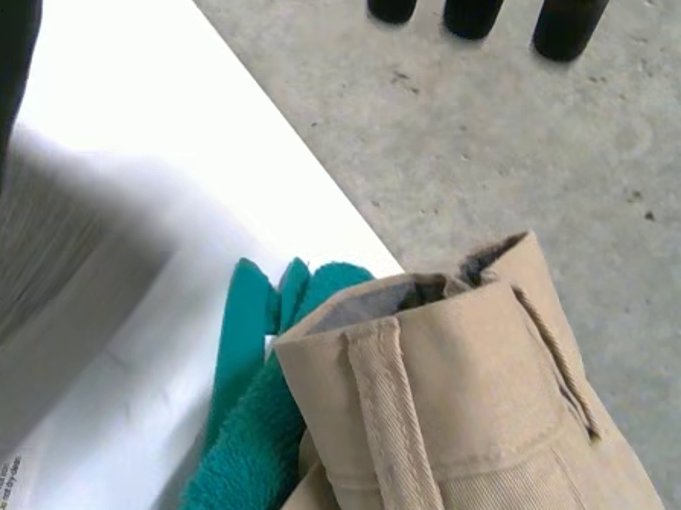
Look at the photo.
Question: Guess how far the spot at pixel 101,325 is from the lens.
A: 0.21 metres
B: 0.15 metres
C: 0.07 metres
D: 0.10 metres
Answer: A

Question: Give me the range from the camera to the spot at pixel 130,466.
A: 0.19 metres
B: 0.31 metres
C: 0.11 metres
Answer: A

Question: depth of the spot at pixel 131,370
A: 0.35 metres
B: 0.99 metres
C: 0.59 metres
D: 0.21 metres
Answer: D

Question: Taking depth into account, what's the distance between the spot at pixel 67,63 and the spot at pixel 101,325?
A: 0.24 metres
B: 0.11 metres
C: 0.17 metres
D: 0.35 metres
Answer: C

Question: Farther one, the spot at pixel 342,344 or the spot at pixel 67,63?
A: the spot at pixel 342,344
B: the spot at pixel 67,63
Answer: B

